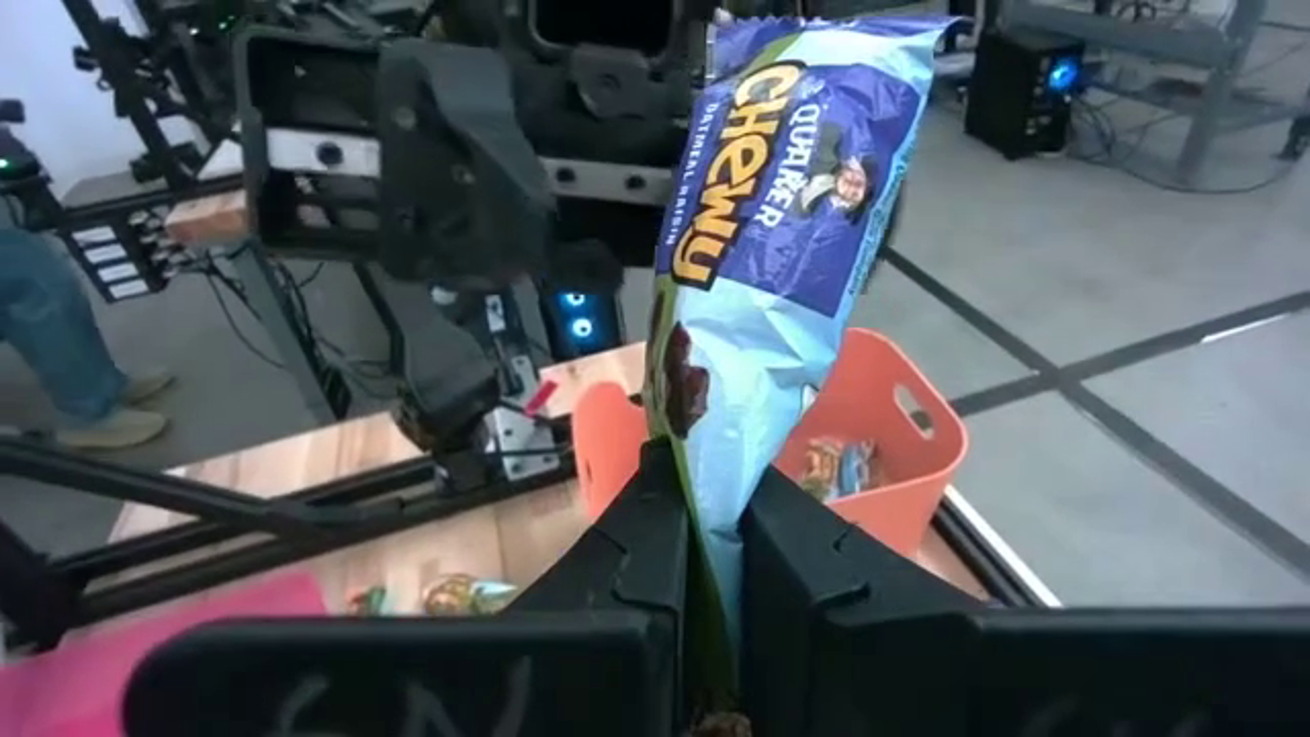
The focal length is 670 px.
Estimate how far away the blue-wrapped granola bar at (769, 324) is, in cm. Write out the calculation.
Physical size ≈ 2.6 cm
Edge pixels: (655, 289), (837, 346)
Size in pixels = √((837 − 655)² + (346 − 289)²) = 191 px
Distance = focal length × physical size ÷ size in pixels = 670 × 2.6 ÷ 191 = 9.1 cm
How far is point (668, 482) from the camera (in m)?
0.089
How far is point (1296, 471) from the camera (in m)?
1.536
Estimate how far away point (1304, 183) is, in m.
2.566
